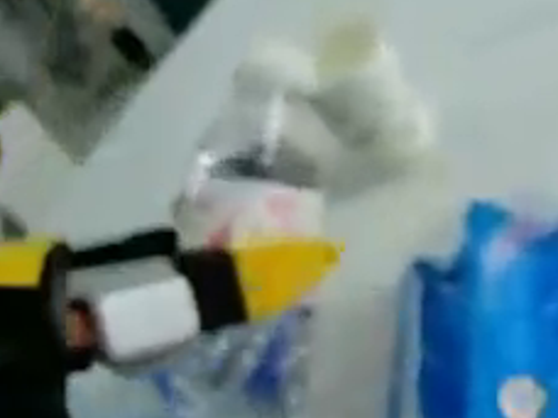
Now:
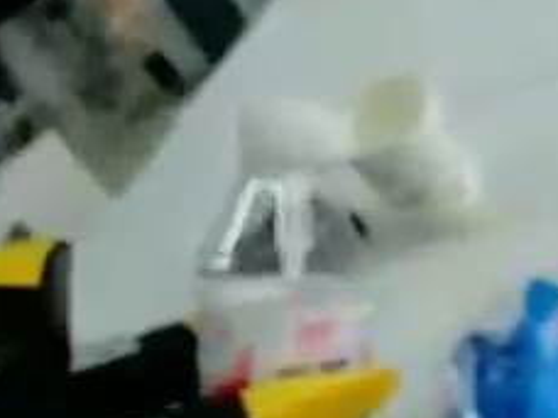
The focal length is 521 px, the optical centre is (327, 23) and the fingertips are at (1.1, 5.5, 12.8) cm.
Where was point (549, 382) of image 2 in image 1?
[491, 302]
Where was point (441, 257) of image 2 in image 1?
[392, 195]
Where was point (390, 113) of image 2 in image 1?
[346, 50]
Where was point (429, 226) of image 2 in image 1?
[380, 165]
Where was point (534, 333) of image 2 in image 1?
[476, 256]
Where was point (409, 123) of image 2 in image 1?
[362, 57]
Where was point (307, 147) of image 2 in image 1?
[274, 72]
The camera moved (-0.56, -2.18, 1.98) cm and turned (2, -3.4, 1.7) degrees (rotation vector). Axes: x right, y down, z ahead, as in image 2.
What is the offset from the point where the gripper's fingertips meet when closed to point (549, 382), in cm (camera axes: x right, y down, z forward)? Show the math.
In image 1: (491, 302)
Lens distortion: too large to triangulate
Depth ≈ 14.5 cm
Right of the camera ≈ 8.2 cm
Down from the camera ≈ 13.2 cm
Offset = (right, down, depth) − fingertips = (8.2, 13.2, 14.5) − (1.1, 5.5, 12.8) = (7.1, 7.7, 1.7) cm
Is that point where the fingertips would close? no
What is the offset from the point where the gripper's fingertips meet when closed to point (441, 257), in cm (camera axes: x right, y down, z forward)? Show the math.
In image 1: (392, 195)
Lens distortion: too large to triangulate
Depth ≈ 27.3 cm
Right of the camera ≈ 6.6 cm
Down from the camera ≈ 13.5 cm
Offset = (right, down, depth) − fingertips = (6.6, 13.5, 27.3) − (1.1, 5.5, 12.8) = (5.5, 8.0, 14.5) cm
Is that point where the fingertips would close? no
